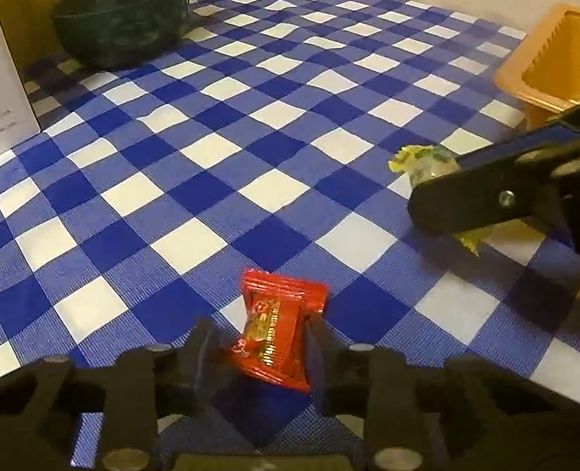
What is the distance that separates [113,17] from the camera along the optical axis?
32.7cm

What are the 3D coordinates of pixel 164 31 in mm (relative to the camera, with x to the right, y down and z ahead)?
(-107, -176, 363)

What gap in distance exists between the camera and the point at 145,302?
0.191 meters

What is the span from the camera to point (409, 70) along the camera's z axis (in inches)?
13.24

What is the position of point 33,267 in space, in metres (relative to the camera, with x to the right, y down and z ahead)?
(-0.127, 0.017, 0.206)

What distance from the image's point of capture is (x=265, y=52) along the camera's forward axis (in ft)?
1.216

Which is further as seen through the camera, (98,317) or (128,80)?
(128,80)

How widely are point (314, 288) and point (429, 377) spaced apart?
75 mm

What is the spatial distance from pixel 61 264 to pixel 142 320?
0.059 m

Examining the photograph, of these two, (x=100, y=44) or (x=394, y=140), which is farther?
(x=100, y=44)

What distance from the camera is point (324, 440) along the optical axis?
0.477ft

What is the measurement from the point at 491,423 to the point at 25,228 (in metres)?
0.241

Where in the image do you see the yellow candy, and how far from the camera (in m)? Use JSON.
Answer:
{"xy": [421, 162], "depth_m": 0.154}

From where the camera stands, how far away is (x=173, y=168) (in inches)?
10.14

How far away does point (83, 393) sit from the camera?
0.089 m

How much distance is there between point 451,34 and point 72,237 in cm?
37.2

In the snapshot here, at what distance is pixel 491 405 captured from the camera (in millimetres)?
75

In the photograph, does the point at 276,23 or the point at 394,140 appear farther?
the point at 276,23

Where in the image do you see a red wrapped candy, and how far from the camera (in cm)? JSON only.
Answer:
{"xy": [278, 331], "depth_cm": 14.9}
